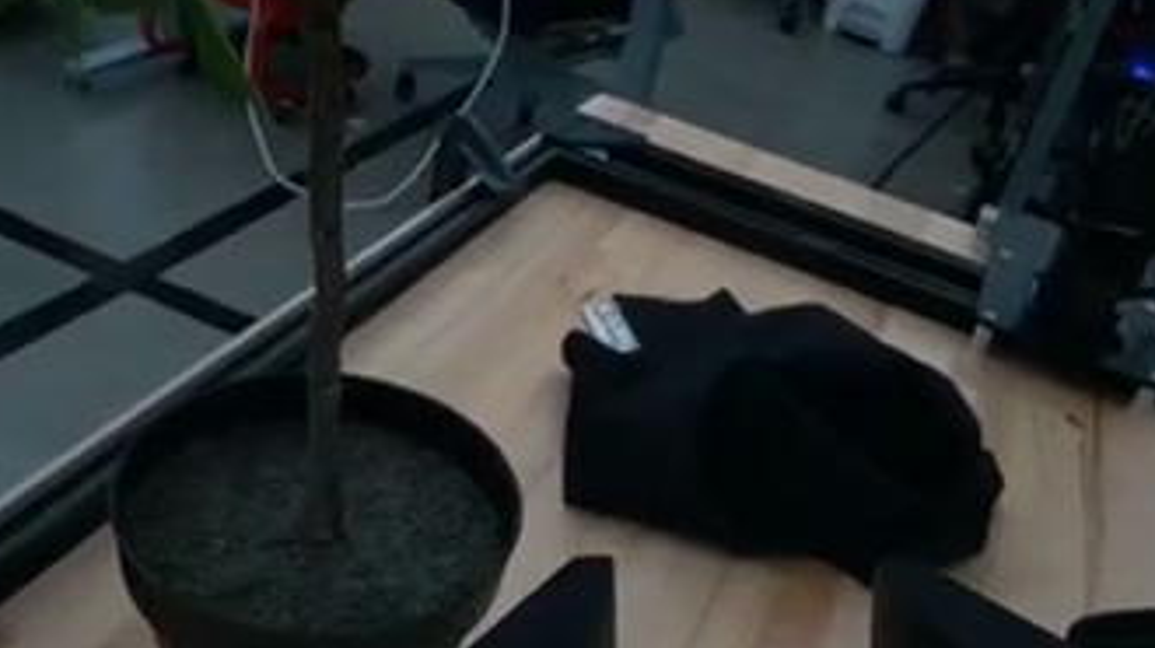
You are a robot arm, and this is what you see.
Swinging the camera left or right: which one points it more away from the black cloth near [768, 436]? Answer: left
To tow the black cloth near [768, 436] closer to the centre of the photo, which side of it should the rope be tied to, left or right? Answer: left
